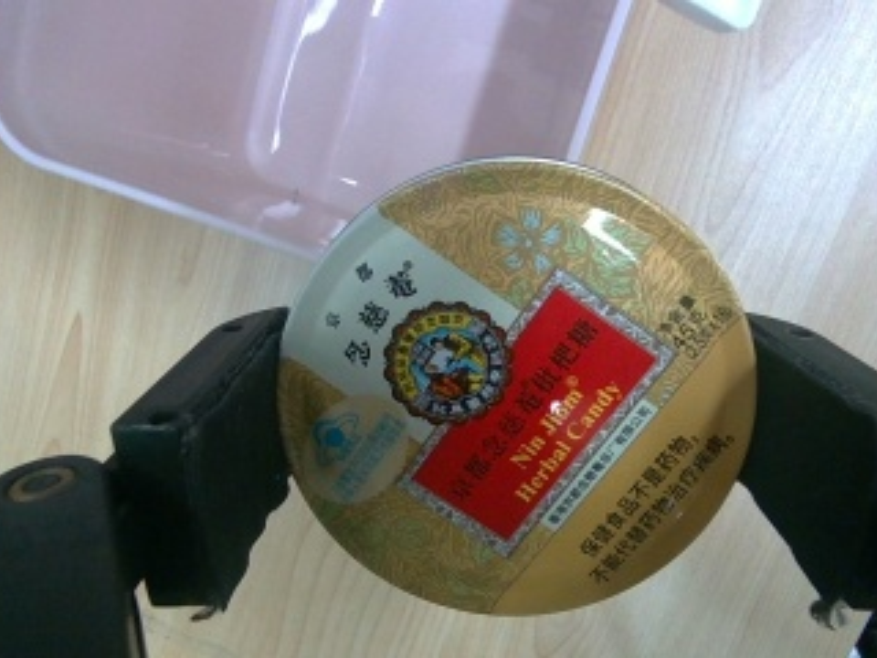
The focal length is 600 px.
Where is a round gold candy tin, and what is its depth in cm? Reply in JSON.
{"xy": [519, 366], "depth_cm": 8.2}
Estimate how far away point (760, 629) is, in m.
0.269
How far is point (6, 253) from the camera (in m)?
0.309
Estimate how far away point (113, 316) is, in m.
0.303
